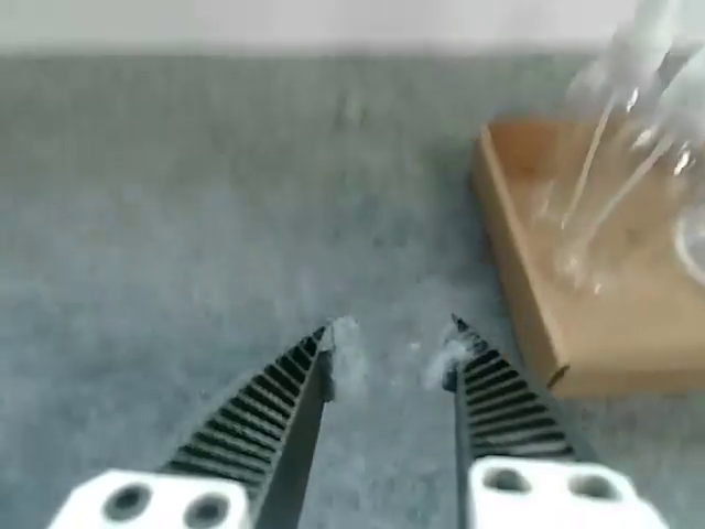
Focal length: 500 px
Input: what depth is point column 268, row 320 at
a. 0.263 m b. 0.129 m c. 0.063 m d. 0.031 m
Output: a
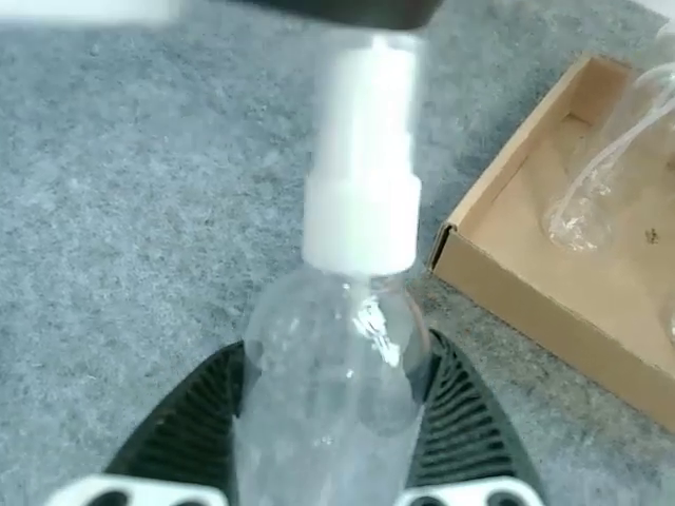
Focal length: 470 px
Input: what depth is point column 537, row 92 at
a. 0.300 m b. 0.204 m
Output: a
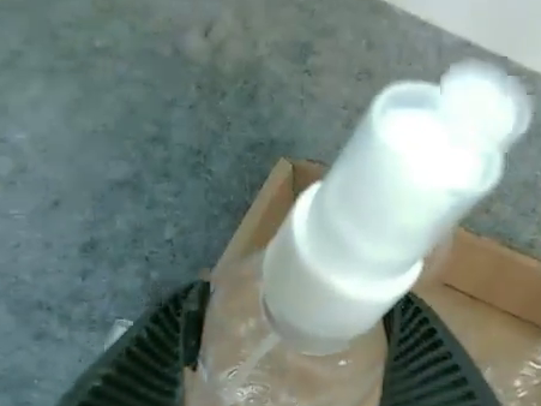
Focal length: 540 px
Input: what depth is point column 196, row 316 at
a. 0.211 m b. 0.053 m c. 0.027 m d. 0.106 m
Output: d
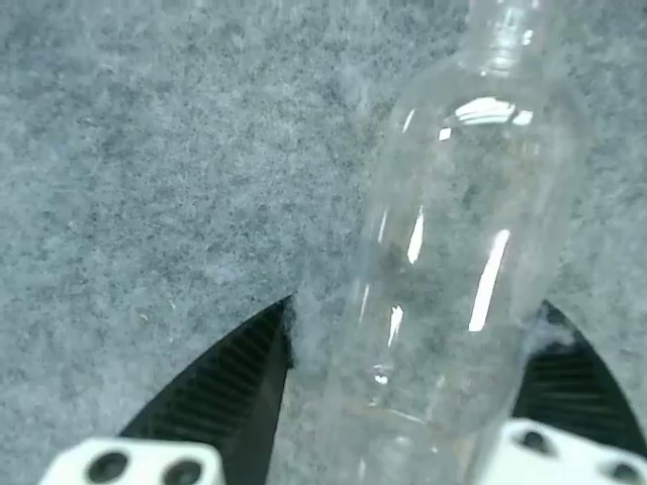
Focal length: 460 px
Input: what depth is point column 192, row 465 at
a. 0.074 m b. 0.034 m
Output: a
